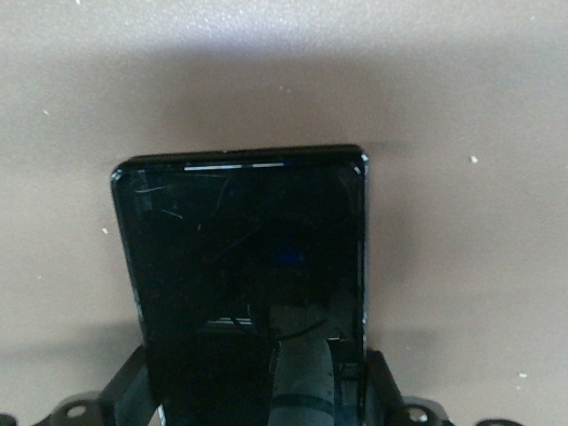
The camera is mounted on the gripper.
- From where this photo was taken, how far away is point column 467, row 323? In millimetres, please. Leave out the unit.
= 143
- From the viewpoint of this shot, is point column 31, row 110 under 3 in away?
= no
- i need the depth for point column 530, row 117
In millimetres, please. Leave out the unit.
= 118
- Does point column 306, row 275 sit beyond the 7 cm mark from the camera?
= yes
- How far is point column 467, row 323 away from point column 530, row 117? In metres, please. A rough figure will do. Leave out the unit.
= 0.07
